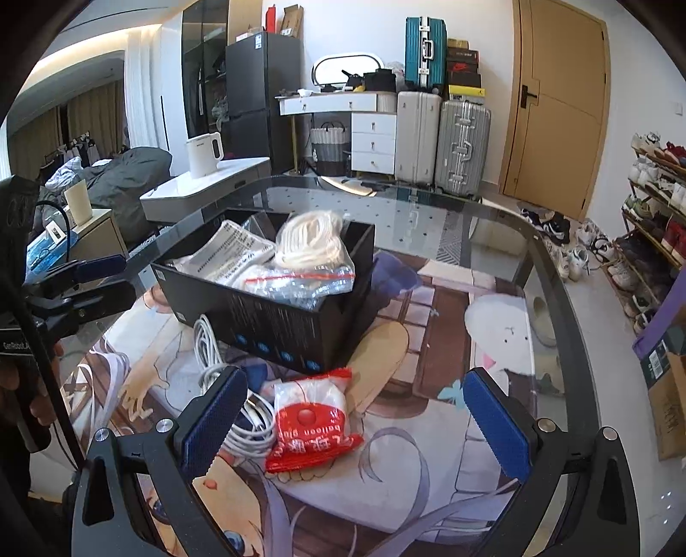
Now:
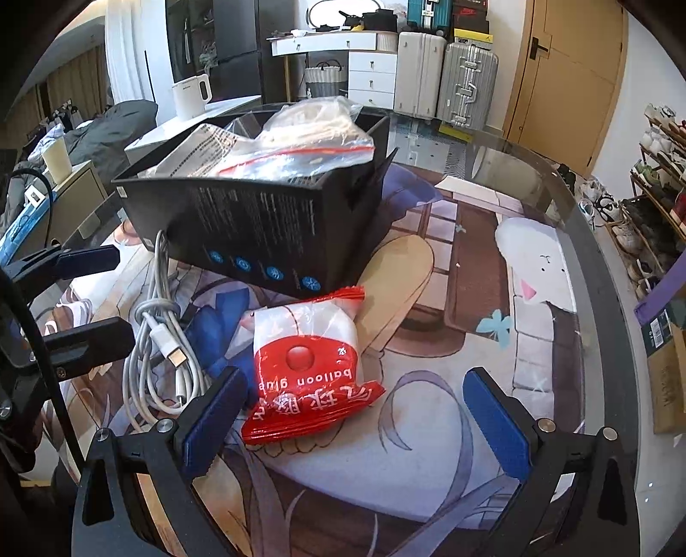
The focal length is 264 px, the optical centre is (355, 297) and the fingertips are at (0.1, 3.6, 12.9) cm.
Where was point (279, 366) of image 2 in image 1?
[292, 422]
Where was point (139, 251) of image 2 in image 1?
[170, 320]
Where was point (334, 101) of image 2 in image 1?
[329, 220]
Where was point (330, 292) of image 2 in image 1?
[327, 371]
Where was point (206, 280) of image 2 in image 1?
[232, 354]
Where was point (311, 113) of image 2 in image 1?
[311, 229]
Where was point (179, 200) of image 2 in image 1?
[215, 298]
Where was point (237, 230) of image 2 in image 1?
[260, 326]
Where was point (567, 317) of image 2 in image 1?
[523, 380]
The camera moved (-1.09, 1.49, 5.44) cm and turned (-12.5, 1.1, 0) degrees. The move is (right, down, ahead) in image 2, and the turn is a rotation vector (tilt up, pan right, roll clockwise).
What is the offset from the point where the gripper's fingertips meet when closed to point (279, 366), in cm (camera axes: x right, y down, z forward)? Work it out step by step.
Same point in image 1: (292, 422)
Lens distortion: too large to triangulate
Estimated depth: about 9.9 cm
Right of the camera: about -3.0 cm
Down from the camera: about 2.8 cm
From the fingertips = (right, down, depth) - fingertips = (-3.0, 2.8, 9.9) - (0.1, 3.6, 12.9) = (-3.1, -0.8, -3.0) cm
Would the fingertips close on that exact spot? maybe
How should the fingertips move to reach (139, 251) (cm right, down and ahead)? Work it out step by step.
Same point in image 1: (170, 320)
Lens distortion: too large to triangulate
Estimated depth: about 17.0 cm
Right of the camera: about -19.0 cm
Down from the camera: about -4.0 cm
From the fingertips = (right, down, depth) - fingertips = (-19.0, -4.0, 17.0) - (0.1, 3.6, 12.9) = (-19.1, -7.6, 4.1) cm
Would the fingertips close on that exact spot? no
